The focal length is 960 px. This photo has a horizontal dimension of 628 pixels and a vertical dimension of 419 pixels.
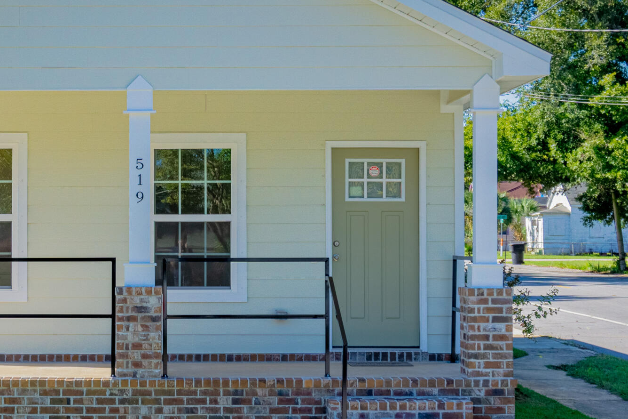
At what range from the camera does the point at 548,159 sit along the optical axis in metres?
37.5

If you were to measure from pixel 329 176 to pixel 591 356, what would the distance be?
269 inches

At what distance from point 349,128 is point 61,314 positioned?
357 cm

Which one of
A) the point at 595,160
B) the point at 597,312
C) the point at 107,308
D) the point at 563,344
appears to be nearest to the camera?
the point at 107,308

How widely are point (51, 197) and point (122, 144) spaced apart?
91cm

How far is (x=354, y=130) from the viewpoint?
1021 cm

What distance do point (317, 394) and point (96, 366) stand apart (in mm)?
2210

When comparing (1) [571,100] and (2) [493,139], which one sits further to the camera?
(1) [571,100]

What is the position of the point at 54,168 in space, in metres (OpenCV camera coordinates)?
(-2.69, -0.42, 9.67)

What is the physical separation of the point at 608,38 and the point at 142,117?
103 feet

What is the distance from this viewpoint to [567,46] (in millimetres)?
36993

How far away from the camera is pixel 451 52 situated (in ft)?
28.2

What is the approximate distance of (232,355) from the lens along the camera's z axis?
9899mm

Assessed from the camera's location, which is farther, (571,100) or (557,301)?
(571,100)

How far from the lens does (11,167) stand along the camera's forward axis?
9.61m

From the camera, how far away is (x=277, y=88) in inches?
328

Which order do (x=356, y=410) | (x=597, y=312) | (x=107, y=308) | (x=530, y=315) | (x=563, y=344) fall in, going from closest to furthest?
(x=356, y=410), (x=107, y=308), (x=530, y=315), (x=563, y=344), (x=597, y=312)

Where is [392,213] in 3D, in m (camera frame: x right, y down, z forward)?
(0.80, 0.04, 10.33)

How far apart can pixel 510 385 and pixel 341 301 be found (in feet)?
7.52

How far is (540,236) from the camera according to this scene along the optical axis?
58174 mm

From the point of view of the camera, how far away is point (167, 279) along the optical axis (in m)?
9.87

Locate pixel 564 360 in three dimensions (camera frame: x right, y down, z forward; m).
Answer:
(3.64, 2.22, 15.02)

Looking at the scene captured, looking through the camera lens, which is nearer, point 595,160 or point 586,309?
point 586,309
